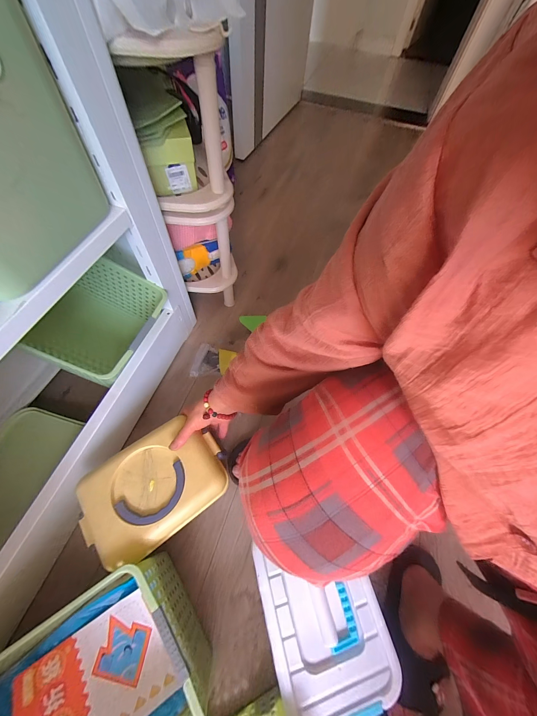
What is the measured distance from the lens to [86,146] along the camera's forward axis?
30.7 centimetres

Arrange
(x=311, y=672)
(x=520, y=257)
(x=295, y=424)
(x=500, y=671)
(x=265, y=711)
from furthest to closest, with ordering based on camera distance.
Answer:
(x=265, y=711), (x=311, y=672), (x=500, y=671), (x=295, y=424), (x=520, y=257)

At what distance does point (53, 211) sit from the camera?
304mm

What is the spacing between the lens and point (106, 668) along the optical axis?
36.9cm

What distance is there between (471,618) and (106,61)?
2.795 feet

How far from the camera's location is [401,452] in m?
0.201

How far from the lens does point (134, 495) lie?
15.71 inches

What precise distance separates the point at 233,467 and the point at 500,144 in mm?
570

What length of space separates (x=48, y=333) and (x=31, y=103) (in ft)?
1.483

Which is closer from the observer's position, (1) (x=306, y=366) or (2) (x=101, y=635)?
(1) (x=306, y=366)

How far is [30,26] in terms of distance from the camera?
0.734ft

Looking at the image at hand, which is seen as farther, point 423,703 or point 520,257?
point 423,703

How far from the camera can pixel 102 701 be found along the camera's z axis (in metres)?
0.352

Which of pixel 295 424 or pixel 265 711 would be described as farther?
pixel 265 711

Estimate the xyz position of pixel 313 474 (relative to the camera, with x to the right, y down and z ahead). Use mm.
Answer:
(33, 85, 182)

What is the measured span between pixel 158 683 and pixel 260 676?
0.540ft

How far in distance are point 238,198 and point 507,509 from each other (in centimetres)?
132.0

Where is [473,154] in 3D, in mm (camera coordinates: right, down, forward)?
(79, -79, 97)

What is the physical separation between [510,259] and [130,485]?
50.7 cm

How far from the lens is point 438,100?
1503 millimetres

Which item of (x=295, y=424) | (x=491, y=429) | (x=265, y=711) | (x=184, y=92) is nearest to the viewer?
(x=491, y=429)

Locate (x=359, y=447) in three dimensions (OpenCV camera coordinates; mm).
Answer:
(70, 69, 194)

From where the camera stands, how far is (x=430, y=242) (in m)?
0.119
